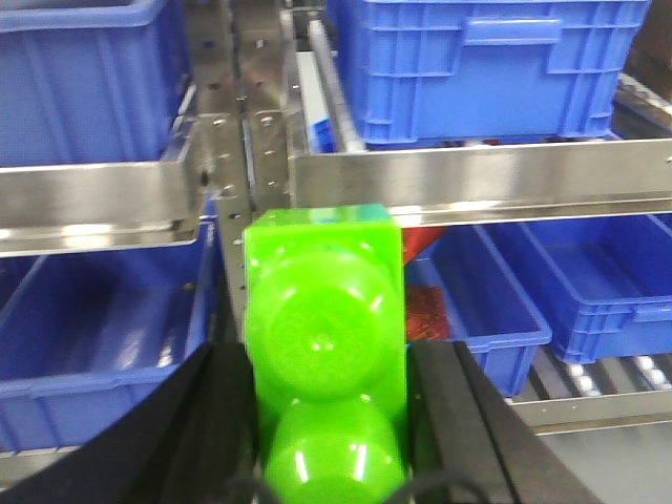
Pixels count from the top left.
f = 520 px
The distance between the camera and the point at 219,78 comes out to 596 mm.
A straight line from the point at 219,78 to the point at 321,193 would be 177 mm long.
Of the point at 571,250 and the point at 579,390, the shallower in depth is the point at 579,390.
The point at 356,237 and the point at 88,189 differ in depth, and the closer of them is the point at 356,237.
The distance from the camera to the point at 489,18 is 548 mm.
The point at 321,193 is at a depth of 578 mm.
